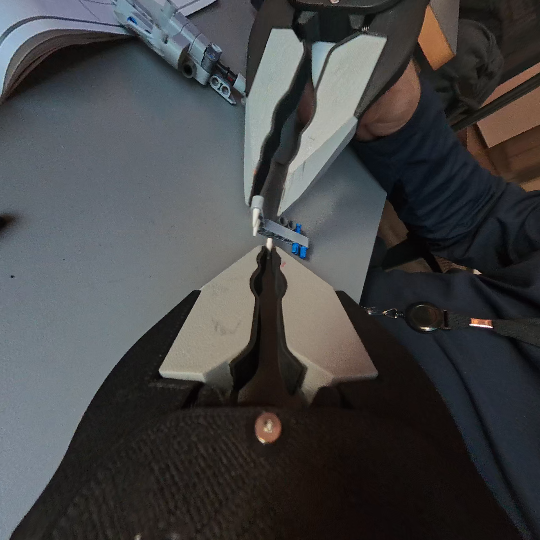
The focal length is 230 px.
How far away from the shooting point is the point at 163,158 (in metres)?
0.13

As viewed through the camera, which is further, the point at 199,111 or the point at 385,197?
the point at 385,197

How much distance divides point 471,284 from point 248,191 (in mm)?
278

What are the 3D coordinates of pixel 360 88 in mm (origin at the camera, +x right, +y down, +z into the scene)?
(47, -94, 117)

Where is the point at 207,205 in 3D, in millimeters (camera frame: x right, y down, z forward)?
(-39, -41, 142)

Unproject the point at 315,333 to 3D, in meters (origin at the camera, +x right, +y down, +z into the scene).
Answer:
(0.016, 0.021, 0.077)

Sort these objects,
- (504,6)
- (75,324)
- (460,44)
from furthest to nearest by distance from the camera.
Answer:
(504,6), (460,44), (75,324)

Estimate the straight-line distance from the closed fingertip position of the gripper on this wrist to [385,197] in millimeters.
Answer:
209

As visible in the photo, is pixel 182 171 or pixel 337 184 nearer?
pixel 182 171

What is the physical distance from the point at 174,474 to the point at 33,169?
13.0cm

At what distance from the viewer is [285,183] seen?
130 millimetres

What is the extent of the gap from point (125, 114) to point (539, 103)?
228.99 inches

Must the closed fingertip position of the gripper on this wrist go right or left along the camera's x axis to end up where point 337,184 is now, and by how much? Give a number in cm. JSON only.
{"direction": "right", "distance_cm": 6.9}

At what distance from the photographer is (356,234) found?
23.0 cm

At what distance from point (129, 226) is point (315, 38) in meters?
0.16

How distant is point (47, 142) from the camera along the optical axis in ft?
0.34

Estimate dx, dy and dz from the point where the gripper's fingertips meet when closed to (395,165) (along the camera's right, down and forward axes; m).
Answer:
(0.139, -0.101, 0.099)

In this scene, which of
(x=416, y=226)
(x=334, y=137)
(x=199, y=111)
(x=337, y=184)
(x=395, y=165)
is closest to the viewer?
(x=334, y=137)

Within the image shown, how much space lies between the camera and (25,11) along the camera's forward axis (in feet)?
0.30

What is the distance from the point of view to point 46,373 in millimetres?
88

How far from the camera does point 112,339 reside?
10.2 cm

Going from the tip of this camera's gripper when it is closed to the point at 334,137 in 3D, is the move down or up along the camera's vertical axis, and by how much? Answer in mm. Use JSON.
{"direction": "up", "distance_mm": 56}

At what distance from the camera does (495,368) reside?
0.650 feet

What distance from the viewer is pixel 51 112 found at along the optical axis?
10.6 cm

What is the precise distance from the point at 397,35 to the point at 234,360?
0.17m

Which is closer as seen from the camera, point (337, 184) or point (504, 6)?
point (337, 184)

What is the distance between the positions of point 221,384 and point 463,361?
245 mm
